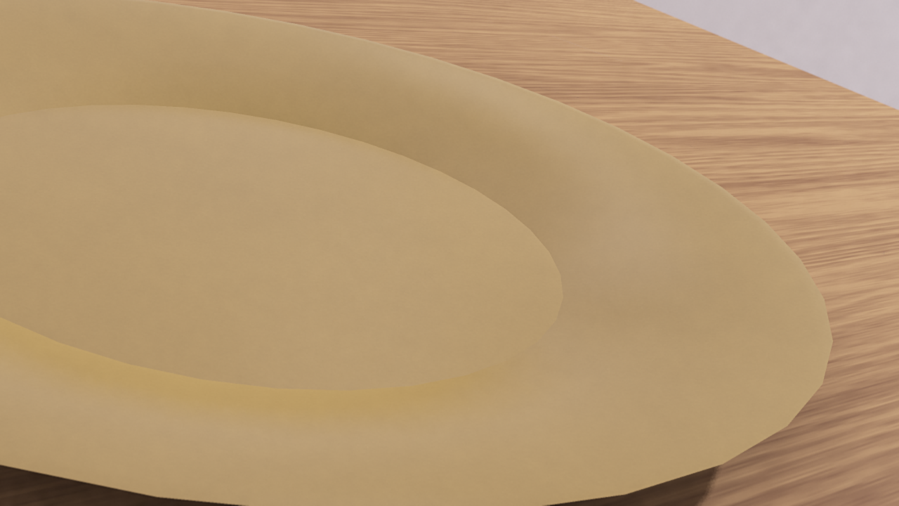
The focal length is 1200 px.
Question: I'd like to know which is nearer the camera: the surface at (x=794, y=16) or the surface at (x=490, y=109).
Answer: The surface at (x=490, y=109)

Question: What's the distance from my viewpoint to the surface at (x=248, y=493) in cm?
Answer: 13.2 cm

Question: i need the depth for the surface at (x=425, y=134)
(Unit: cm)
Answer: 29.5 cm

